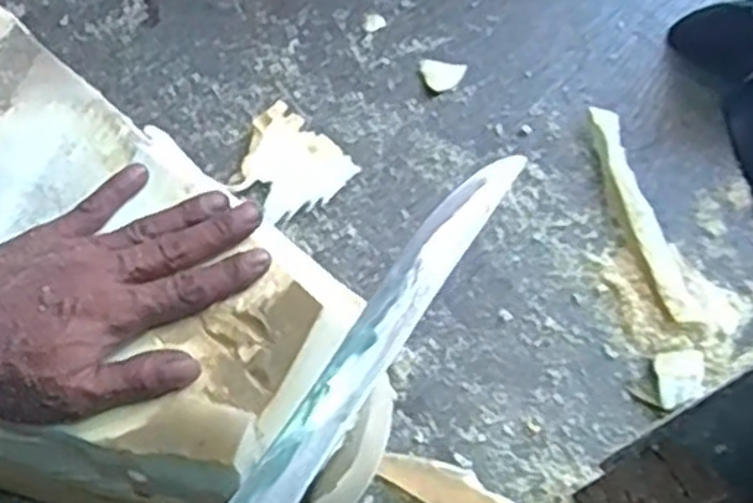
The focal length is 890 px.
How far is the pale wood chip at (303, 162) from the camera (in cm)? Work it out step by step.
Edge pixels: (253, 119), (333, 197)
Real size ≈ 8.4 cm
Size in pixels = √((333 - 253)² + (197 - 119)²) = 112 px
Depth = focal length · real size / size in pixels = 890 · 8.4 / 112 = 66.8 cm
